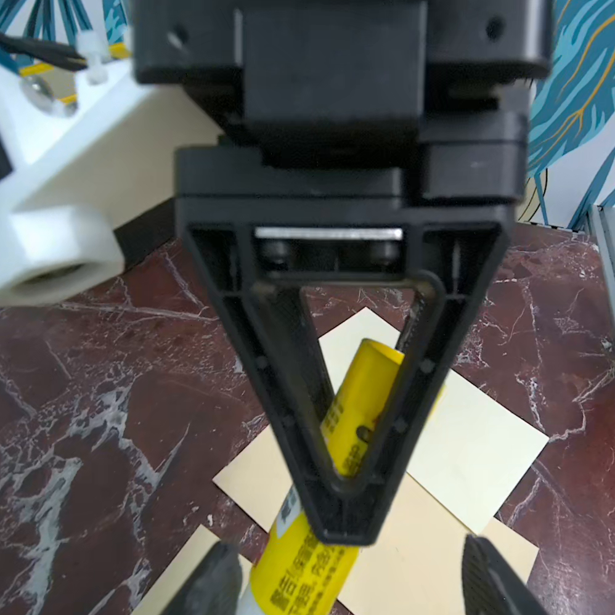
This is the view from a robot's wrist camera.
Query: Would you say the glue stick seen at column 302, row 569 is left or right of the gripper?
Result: left
